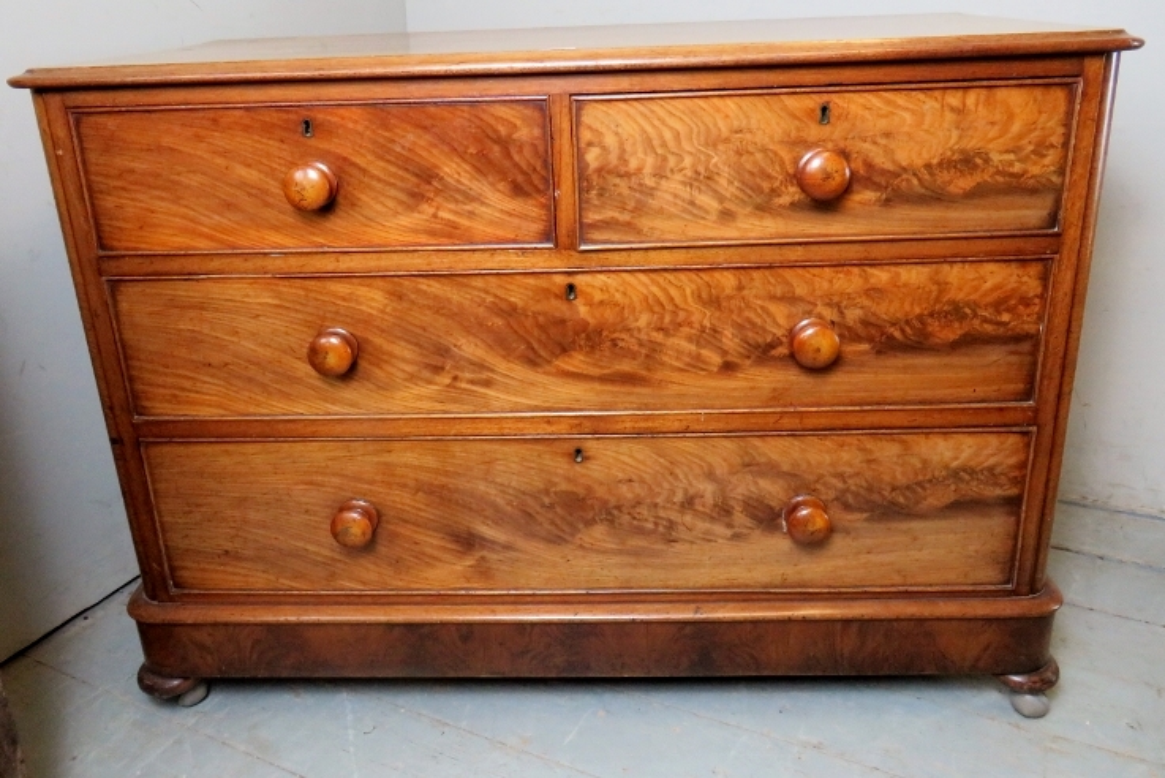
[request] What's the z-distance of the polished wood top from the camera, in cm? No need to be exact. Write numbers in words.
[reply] one hundred fifty-seven centimetres
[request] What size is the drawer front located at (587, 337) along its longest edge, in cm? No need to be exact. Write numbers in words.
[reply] one hundred three centimetres
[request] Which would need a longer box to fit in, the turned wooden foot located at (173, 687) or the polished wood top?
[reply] the polished wood top
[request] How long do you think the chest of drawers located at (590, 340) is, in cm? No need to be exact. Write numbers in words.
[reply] one hundred eleven centimetres
